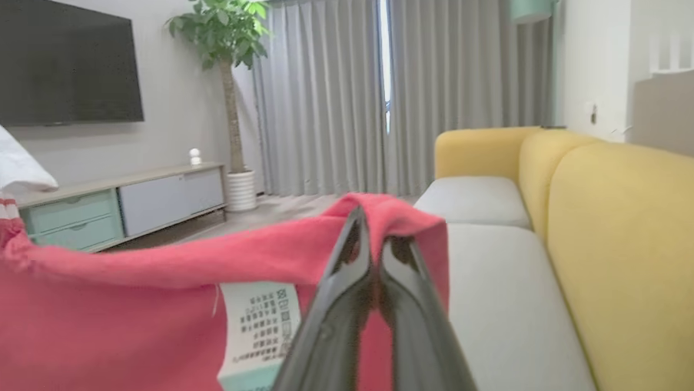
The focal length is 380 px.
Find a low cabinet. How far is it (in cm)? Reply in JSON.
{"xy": [126, 208], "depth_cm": 226.4}
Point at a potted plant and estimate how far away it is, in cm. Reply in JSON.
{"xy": [227, 32], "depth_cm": 310.1}
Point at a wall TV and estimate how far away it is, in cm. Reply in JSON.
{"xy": [19, 55], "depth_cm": 194.5}
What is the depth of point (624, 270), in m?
0.592
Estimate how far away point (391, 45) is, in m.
3.545
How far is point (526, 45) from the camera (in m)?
3.200
